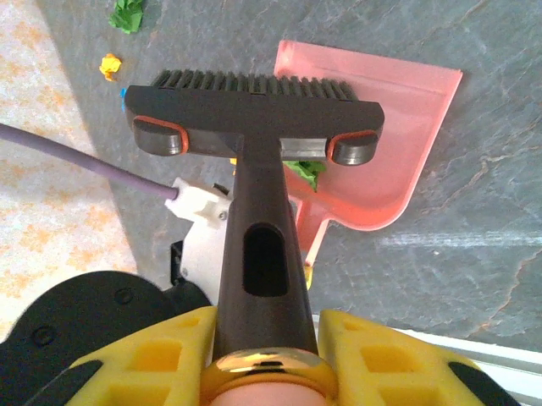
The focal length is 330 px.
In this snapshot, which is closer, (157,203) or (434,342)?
(434,342)

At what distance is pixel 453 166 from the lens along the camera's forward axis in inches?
9.10

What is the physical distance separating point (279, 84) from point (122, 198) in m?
0.595

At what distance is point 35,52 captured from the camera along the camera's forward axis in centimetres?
72.0

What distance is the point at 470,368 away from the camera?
6.1 centimetres

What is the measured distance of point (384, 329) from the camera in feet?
0.246

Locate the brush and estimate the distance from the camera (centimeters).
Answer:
(255, 101), 18.3 centimeters

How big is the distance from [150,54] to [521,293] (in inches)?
19.31

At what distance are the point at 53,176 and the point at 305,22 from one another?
0.679 meters

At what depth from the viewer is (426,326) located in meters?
0.286

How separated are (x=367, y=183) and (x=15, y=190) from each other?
28.41 inches

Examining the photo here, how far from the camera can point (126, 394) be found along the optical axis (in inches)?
2.19

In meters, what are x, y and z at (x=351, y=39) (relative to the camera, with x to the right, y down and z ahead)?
(0.059, -0.124, 0.254)

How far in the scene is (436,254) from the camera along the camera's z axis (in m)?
0.260

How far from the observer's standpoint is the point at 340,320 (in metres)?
0.079

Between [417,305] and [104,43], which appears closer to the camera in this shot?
[417,305]

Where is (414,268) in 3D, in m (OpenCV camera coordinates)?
(0.118, 0.057, 0.277)

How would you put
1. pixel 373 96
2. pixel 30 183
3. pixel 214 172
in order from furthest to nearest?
pixel 30 183 > pixel 214 172 > pixel 373 96
